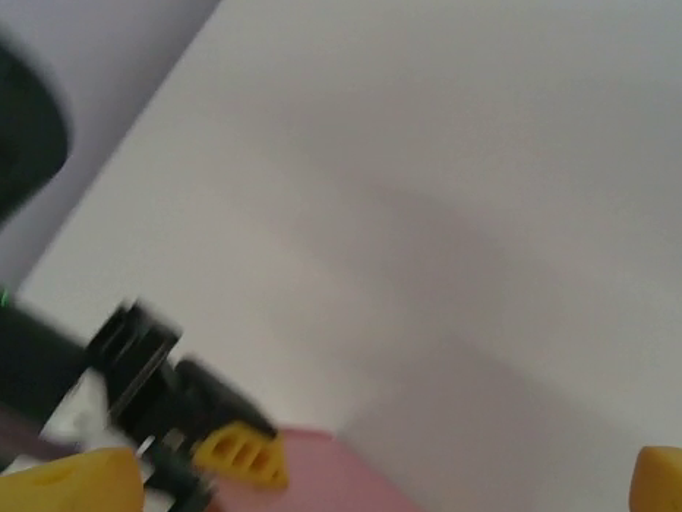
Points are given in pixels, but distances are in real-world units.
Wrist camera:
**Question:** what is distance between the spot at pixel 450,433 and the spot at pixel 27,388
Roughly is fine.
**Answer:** About 201 mm.

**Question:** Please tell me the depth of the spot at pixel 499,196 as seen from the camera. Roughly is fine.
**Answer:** Somewhere near 350 mm.

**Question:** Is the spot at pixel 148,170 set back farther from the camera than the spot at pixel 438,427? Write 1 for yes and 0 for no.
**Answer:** 1

